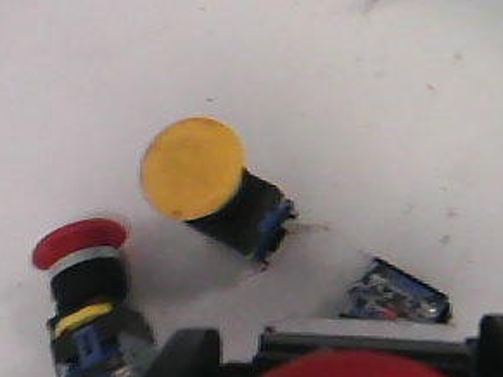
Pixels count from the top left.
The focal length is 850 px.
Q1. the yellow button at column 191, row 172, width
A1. Somewhere near 0.034 m.

